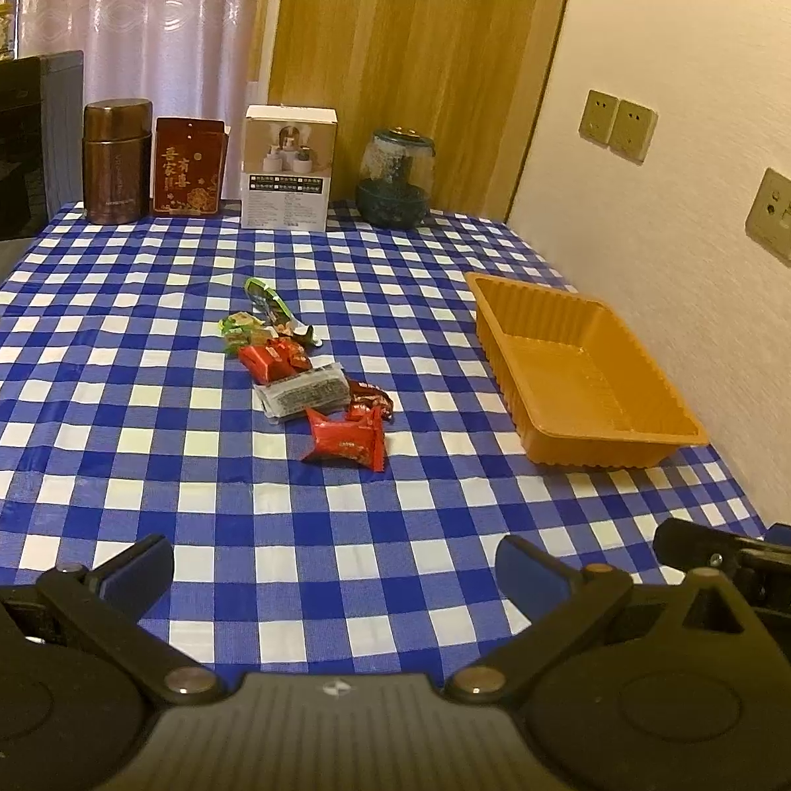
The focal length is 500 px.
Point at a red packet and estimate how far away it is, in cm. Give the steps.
Position in the image: (346, 441)
Edges: (313, 439), (383, 439)
Size in the image = 383 - 313 = 70 px
Physical size ≈ 5.7 cm
Depth = focal length * physical size / size in the image = 500 * 5.7 / 70 = 40.7 cm
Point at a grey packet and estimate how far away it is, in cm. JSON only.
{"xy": [303, 392], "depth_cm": 42.5}
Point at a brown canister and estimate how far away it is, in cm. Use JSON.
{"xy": [116, 161], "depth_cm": 62.1}
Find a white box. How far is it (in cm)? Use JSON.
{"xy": [288, 169], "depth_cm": 66.4}
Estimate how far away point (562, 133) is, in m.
0.716
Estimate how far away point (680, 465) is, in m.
0.446
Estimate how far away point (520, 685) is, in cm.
5.8
